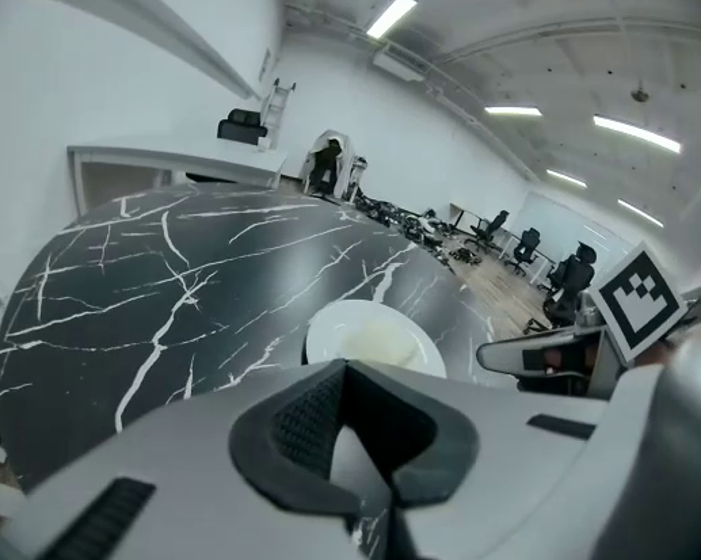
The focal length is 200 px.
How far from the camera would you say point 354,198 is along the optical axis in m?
3.671

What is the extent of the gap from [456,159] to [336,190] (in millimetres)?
3725

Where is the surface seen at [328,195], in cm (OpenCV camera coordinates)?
(-32.1, -124.8, 286.0)

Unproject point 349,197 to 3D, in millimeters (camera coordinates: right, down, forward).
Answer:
(-22, -1555, 3640)

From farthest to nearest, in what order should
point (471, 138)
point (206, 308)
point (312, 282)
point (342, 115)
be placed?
point (471, 138), point (342, 115), point (312, 282), point (206, 308)

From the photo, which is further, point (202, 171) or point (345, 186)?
point (345, 186)

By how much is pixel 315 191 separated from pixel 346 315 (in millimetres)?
3001

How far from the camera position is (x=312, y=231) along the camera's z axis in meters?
0.414

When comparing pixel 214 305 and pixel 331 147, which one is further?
pixel 331 147

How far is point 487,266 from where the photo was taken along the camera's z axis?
3823 millimetres

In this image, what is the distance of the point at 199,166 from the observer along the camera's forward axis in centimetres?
56.9

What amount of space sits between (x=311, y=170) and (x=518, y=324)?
3.433 metres

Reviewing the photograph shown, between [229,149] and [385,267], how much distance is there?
3.299ft

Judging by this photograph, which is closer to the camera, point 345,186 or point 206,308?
point 206,308

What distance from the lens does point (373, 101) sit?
10.604ft

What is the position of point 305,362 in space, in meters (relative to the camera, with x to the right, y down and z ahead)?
(-0.041, 0.076, 0.181)

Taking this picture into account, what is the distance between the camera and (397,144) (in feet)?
12.539

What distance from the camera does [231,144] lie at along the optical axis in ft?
3.283

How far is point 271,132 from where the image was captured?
3221mm

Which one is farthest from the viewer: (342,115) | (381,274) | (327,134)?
(342,115)

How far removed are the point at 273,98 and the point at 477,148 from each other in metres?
4.896

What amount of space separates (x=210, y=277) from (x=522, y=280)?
18.802 feet

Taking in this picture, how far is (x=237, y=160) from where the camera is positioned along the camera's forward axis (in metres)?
0.645
